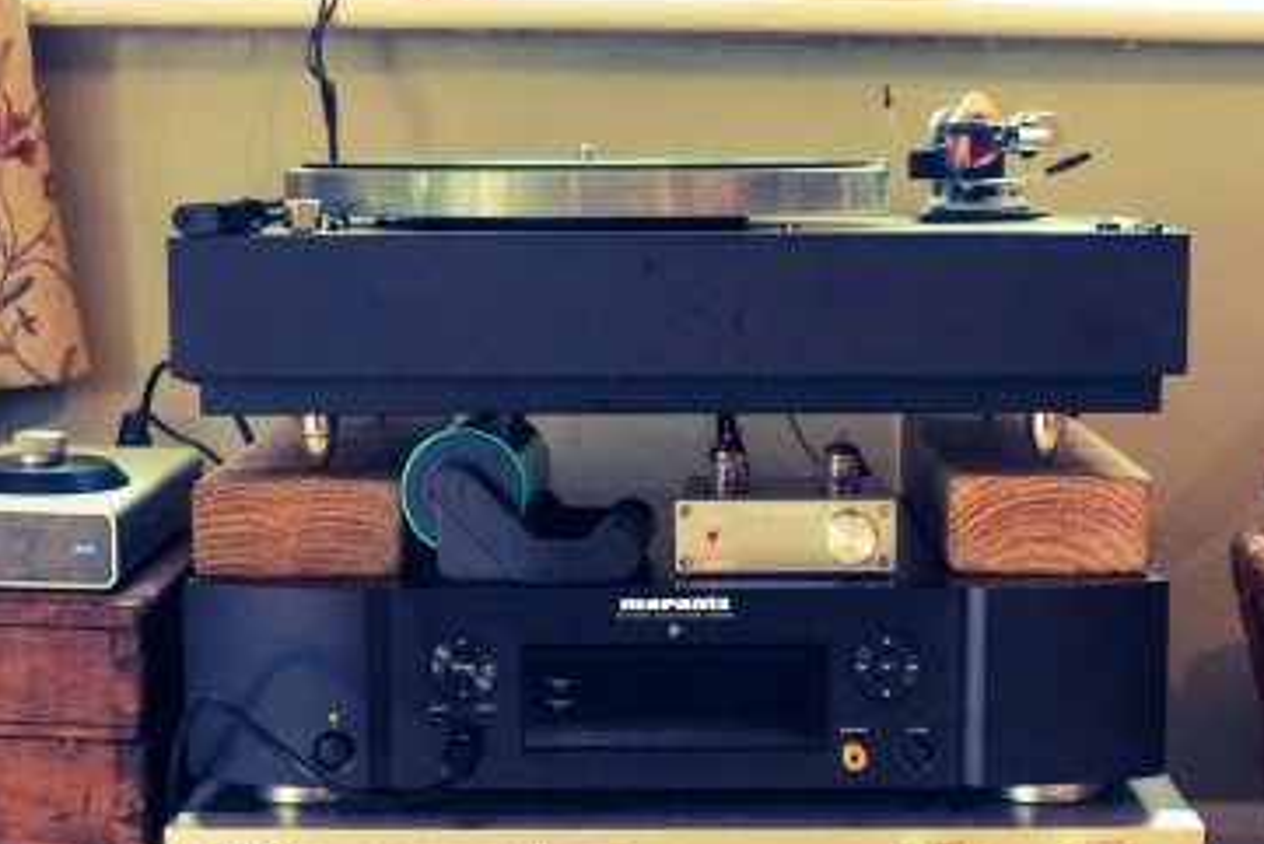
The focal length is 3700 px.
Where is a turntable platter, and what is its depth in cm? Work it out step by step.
Location: (593, 187)
Opposite edges: (285, 187), (880, 187)
Size in the image = 880 - 285 = 595 px
Actual size ≈ 26.2 cm
Depth = focal length × actual size / size in the image = 3700 × 26.2 / 595 = 162.9 cm
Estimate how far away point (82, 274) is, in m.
2.026
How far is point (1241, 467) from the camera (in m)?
2.055
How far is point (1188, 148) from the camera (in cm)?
201.8
